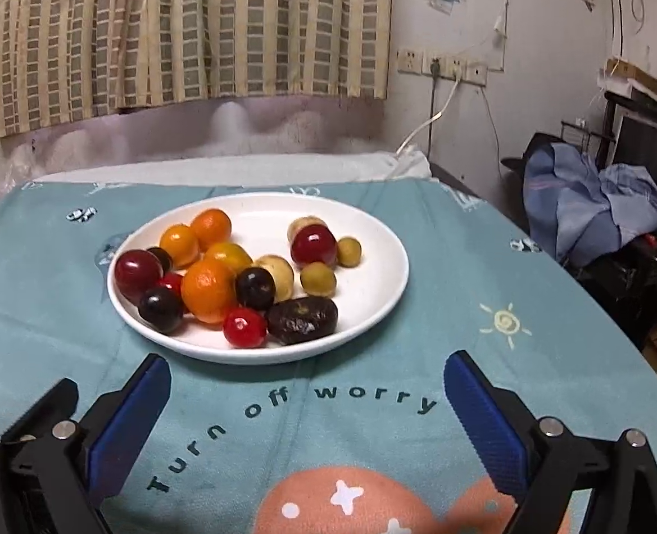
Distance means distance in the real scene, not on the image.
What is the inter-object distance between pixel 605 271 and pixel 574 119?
2.602 feet

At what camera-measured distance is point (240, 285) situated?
0.23m

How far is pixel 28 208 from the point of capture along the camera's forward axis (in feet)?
1.36

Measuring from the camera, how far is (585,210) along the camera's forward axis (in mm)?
721

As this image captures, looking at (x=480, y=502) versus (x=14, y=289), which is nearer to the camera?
(x=480, y=502)

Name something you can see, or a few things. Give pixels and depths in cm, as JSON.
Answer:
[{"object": "red plum", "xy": [139, 275], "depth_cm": 22.7}, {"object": "dark wrinkled fruit", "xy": [302, 321], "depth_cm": 21.4}, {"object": "white plate", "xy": [371, 241], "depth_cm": 33.2}, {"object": "small red fruit", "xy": [243, 326], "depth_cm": 20.8}]

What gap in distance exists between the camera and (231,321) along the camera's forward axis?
21.0 cm

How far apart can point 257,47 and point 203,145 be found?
37.1 cm

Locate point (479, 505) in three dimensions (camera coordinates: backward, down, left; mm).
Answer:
(-131, 119, -77)

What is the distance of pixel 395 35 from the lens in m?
0.92

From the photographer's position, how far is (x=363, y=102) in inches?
40.28

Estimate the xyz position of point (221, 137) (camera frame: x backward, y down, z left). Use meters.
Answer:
(-1.025, -0.419, 0.344)

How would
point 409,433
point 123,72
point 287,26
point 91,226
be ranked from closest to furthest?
point 409,433
point 91,226
point 123,72
point 287,26

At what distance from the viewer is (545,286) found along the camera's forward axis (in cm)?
29.8

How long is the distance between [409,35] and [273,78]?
1.570ft

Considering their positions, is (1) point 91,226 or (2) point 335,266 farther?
(1) point 91,226

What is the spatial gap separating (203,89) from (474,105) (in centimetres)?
89.9

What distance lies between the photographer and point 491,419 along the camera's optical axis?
0.07 metres
